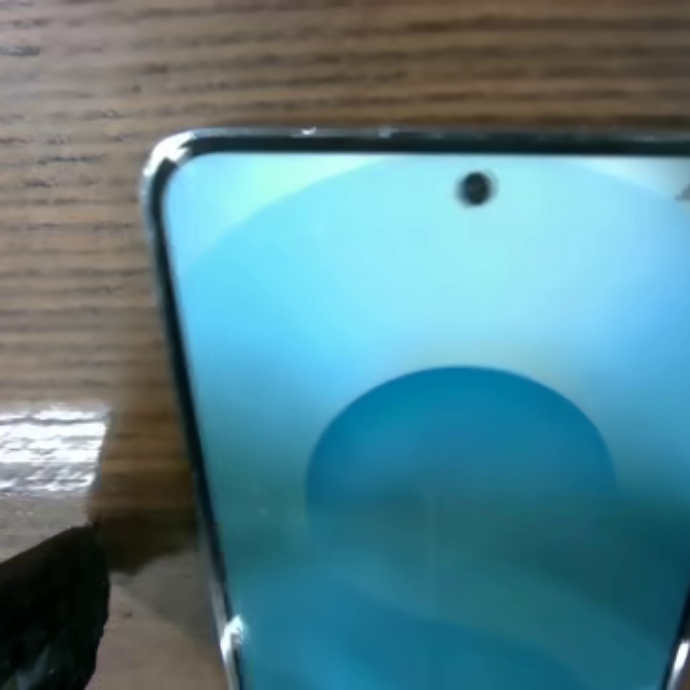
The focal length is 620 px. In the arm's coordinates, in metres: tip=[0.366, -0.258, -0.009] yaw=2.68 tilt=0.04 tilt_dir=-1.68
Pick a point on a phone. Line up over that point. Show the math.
Phone: pixel (474, 309)
Spot straight below the gripper: (403, 567)
Gap right in the image ≈ 0.008 m
Gap up in the image ≈ 0.043 m
Image right, in the arm's axes = (cos(yaw), sin(yaw)) = (cos(2.68), sin(2.68)) = (-0.895, 0.445)
Image up, in the arm's axes = (-sin(yaw), cos(yaw)) = (-0.445, -0.895)
Move = gap right * image right + gap up * image up = 0.008 * (-0.895, 0.445) + 0.043 * (-0.445, -0.895) = (-0.026, -0.035) m
New position = tip + move = (0.366, -0.258) + (-0.026, -0.035) = (0.340, -0.293) m
Distance to move = sqrt((-0.026)^2 + (-0.035)^2) = 0.044 m
Lined up already (within 0.02 m)? 0.044 >= 0.02, so no
